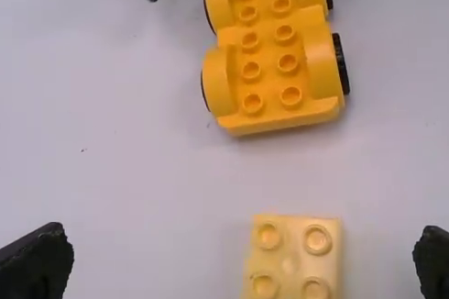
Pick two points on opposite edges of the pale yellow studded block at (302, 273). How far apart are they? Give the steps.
Actual size ≈ 3.2 cm
Opposite edges: (244, 273), (341, 273)
Size in the image = 341 - 244 = 97 px
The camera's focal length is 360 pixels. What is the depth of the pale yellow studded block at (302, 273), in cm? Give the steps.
Depth = focal length × actual size / size in the image = 360 × 3.2 / 97 = 11.9 cm
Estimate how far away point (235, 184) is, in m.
0.16
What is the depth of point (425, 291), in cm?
9.0
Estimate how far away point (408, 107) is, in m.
0.15
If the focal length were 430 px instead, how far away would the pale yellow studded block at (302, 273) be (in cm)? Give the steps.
Depth = focal length × actual size / size in the image = 430 × 3.2 / 97 = 14.2 cm
